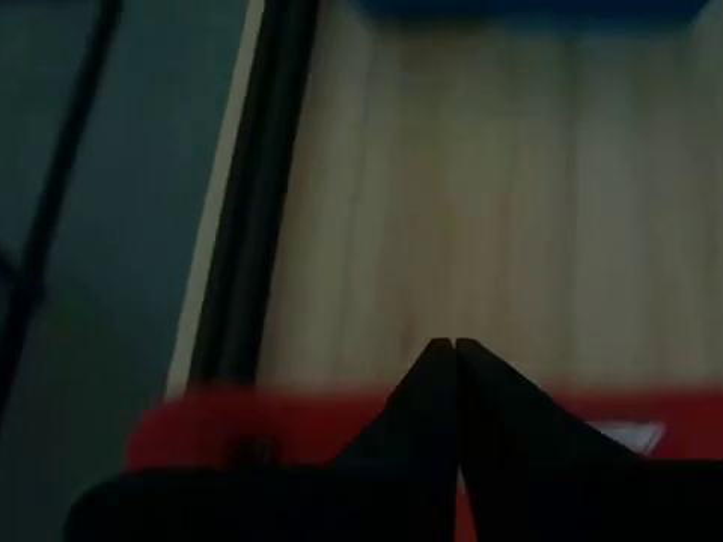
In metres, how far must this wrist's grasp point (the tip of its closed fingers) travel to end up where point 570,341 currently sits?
0.09

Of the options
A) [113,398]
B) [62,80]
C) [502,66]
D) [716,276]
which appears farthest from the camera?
[62,80]

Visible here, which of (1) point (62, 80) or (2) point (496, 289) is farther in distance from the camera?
(1) point (62, 80)

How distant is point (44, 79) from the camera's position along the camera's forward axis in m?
1.51

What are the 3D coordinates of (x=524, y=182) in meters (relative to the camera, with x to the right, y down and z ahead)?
(0.069, -0.037, 0.201)

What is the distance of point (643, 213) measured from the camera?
18.5cm

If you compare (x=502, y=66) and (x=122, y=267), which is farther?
(x=122, y=267)

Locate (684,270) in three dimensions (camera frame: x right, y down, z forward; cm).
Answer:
(12.5, 0.0, 17.6)

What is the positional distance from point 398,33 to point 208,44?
54.15 inches

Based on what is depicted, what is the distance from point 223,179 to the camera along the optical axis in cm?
21.7

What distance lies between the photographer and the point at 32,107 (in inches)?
58.86

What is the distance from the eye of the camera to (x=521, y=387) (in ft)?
0.25

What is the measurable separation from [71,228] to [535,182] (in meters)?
1.42

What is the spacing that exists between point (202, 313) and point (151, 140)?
1323 mm

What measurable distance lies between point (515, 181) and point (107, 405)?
1.25m

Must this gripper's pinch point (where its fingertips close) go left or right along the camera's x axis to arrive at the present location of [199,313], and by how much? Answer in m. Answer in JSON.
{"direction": "left", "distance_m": 0.086}

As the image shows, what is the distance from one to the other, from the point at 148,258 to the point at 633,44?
4.130ft

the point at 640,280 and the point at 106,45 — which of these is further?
the point at 106,45

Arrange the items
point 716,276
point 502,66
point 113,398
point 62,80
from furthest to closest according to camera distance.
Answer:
point 62,80 → point 113,398 → point 502,66 → point 716,276

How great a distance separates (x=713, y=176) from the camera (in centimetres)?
18.2

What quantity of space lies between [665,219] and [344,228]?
0.434ft

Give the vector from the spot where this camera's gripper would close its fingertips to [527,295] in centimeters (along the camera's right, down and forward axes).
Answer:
(4.5, -1.0, 8.1)

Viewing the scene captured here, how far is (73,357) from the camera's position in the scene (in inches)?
49.30

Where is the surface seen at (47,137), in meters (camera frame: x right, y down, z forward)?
(-0.871, -0.372, 1.451)

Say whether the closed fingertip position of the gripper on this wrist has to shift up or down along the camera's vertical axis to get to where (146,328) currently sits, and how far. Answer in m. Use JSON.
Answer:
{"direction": "down", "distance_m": 0.120}

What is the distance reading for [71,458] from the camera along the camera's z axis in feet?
3.89

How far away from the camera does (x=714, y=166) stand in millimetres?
183
